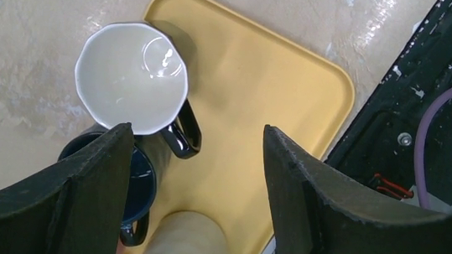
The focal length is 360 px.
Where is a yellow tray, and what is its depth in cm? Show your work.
Pixel: (264, 83)
Edge pixels: (167, 213), (264, 29)
Apparent size = sqrt((264 - 167)^2 + (213 - 29)^2) = 208 px
Physical size ≈ 22.8 cm
Distance = focal length * physical size / apparent size = 360 * 22.8 / 208 = 39.5 cm
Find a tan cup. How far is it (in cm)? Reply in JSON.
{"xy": [188, 247], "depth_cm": 32.9}
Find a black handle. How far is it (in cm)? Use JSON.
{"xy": [183, 137], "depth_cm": 27.8}
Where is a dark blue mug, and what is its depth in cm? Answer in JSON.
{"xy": [150, 151], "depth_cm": 30.4}
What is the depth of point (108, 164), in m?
0.112
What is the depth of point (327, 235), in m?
0.067
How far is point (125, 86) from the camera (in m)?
0.272
